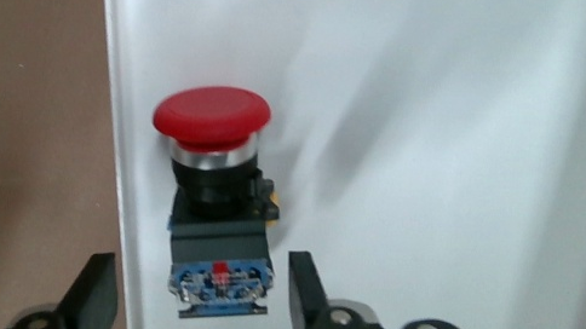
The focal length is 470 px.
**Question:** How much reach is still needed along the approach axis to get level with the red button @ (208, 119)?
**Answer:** 0.028 metres

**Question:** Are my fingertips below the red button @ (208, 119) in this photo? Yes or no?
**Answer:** Yes

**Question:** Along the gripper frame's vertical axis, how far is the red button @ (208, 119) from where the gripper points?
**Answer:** 0.050 metres up

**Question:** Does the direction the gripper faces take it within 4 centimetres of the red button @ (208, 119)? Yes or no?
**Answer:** No

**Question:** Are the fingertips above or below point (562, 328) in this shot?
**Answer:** Above

